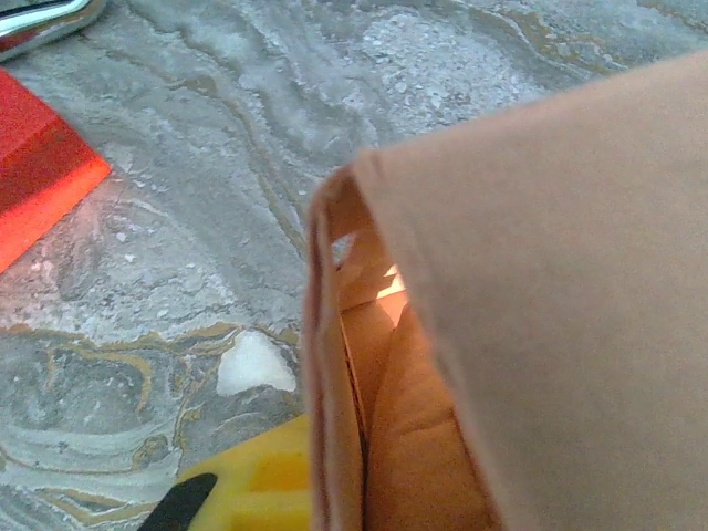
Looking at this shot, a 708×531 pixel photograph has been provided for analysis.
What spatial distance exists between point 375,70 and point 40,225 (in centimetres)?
11.3

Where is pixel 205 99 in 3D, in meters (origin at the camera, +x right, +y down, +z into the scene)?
(-0.050, -0.054, 0.139)

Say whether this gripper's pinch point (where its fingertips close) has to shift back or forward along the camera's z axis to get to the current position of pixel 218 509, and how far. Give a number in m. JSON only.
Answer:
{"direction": "back", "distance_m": 0.038}

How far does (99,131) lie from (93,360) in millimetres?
69

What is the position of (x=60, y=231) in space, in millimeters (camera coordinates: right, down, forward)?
(-86, -10, 124)

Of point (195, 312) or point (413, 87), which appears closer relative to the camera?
point (195, 312)

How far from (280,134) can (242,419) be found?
0.087 m

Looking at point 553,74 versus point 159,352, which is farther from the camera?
point 553,74

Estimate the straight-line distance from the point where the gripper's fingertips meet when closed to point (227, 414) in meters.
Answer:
0.045

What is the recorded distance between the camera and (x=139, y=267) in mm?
124

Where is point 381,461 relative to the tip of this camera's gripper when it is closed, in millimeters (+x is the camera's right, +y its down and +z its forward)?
(2, -5, -26)

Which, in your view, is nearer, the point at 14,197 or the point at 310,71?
the point at 14,197

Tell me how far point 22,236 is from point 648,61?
21.6 centimetres

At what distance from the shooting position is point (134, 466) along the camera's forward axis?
0.368 ft

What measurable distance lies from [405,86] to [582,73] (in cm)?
6.7

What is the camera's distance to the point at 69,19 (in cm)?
13.3

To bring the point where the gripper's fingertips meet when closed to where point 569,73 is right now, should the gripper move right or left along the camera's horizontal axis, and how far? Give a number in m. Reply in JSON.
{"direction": "right", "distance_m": 0.075}

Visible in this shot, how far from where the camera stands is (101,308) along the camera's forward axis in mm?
120

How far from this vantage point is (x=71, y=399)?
114 millimetres

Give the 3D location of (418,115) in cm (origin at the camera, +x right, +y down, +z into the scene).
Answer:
(2.0, -5.1, 14.6)

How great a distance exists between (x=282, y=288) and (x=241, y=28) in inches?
3.58

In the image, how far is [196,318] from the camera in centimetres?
12.3

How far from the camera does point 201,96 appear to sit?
0.139 metres

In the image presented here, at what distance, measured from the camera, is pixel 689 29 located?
168 millimetres

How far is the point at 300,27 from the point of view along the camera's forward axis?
14.9cm
